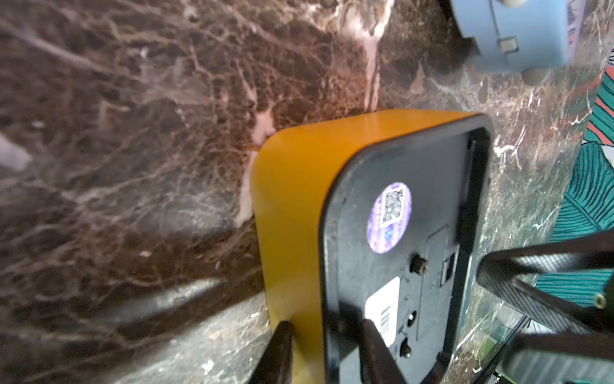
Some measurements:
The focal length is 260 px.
[request] How far is the spot at pixel [389, 37] from me, looking through this camera?
[reply] The camera is separated from the spot at pixel [389, 37] by 115 mm.
[request] camera to the spot at pixel [440, 299] distance pls
[reply] The distance from the camera to the spot at pixel [440, 299] is 133 mm.
[request] From the camera's point of view, is the spot at pixel [22, 273] more than 30 mm away? Yes or no?
[reply] Yes.
[request] Say the depth of the spot at pixel [525, 270].
[reply] The spot at pixel [525, 270] appears at a camera distance of 109 mm.
